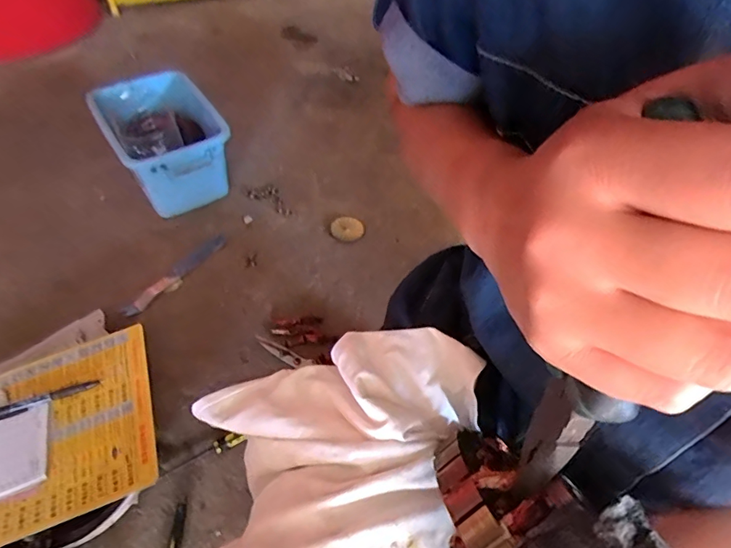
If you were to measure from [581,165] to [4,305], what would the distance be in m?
0.919

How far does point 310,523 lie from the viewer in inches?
10.25

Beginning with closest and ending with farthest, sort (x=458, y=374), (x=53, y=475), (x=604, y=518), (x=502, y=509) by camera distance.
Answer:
(x=604, y=518), (x=502, y=509), (x=458, y=374), (x=53, y=475)

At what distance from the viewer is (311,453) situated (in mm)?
292

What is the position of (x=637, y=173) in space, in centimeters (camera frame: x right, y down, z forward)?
(6.8, -2.5, 11.5)

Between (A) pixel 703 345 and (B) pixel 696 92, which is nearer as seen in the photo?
(A) pixel 703 345

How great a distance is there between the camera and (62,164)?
88.5cm

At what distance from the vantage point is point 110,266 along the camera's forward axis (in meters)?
0.856

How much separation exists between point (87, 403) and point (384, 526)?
45.0cm

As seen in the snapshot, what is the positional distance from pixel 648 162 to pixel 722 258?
28 mm

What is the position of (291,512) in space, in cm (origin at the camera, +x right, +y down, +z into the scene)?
(-4.4, 14.0, 26.9)

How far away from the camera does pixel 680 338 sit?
11.8cm

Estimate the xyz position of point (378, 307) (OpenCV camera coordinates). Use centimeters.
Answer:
(2.5, 6.2, 85.2)

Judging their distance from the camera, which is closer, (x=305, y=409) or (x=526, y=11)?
(x=526, y=11)

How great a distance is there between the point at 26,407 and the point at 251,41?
113.1cm

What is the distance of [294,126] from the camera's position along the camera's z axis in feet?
3.581

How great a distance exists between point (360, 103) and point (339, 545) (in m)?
1.160

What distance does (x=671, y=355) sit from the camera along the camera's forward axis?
0.120 m

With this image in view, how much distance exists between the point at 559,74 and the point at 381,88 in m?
1.168

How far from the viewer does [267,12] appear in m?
1.423

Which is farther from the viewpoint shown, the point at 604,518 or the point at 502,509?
the point at 502,509

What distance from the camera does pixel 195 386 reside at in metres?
0.739

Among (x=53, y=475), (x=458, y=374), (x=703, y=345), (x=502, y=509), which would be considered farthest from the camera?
(x=53, y=475)
